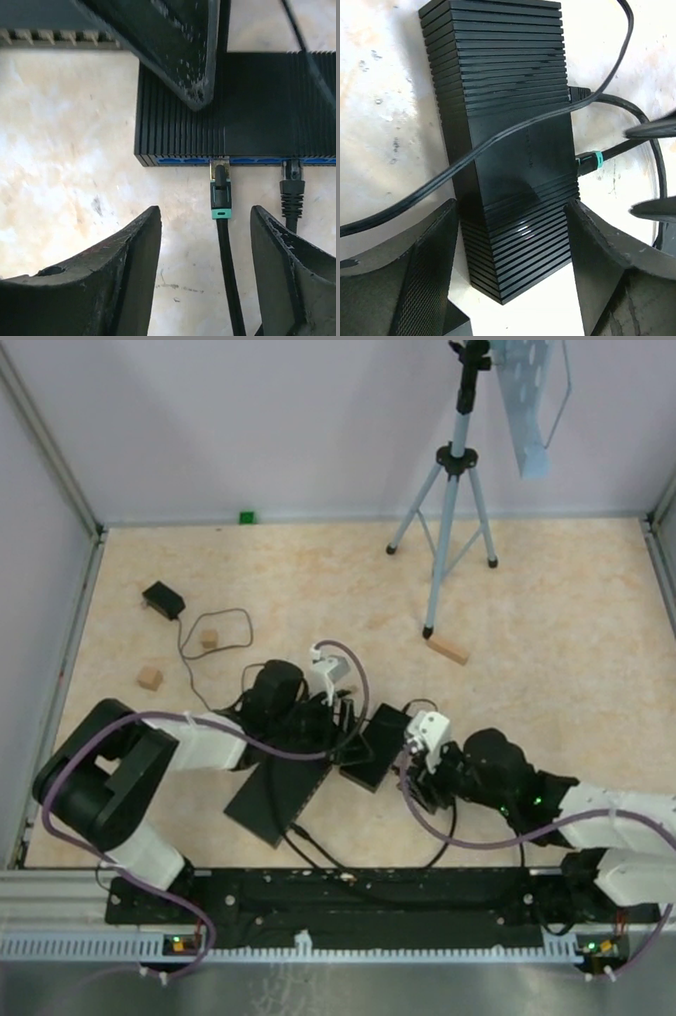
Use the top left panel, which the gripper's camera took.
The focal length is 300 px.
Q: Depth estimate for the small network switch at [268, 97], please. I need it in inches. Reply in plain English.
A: Along the camera's viewing axis, the small network switch at [268, 97] is 6.6in out.
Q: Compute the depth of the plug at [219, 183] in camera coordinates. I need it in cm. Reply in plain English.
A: Relative to the camera, the plug at [219, 183] sits at a depth of 17.2cm.
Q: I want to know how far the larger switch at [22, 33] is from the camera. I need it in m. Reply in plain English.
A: The z-distance from the camera to the larger switch at [22, 33] is 0.209m.
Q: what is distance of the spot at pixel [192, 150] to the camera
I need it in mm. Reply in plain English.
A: The estimated depth of the spot at pixel [192, 150] from the camera is 171mm.
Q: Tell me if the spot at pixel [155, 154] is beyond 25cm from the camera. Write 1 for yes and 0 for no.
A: 0
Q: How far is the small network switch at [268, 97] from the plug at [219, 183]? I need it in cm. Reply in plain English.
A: The small network switch at [268, 97] and the plug at [219, 183] are 5.7cm apart.
